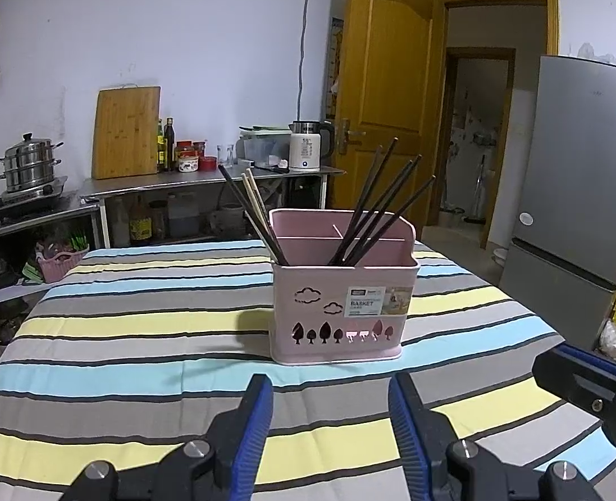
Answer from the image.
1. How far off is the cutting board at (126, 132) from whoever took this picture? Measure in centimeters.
140.0 cm
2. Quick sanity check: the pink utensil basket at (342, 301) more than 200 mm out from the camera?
yep
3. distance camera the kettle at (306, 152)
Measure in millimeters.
1522 mm
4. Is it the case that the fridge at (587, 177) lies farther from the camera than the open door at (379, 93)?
nope
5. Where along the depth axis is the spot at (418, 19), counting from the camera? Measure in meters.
1.676 m
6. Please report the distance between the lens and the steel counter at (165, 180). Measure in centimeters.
131.7 cm
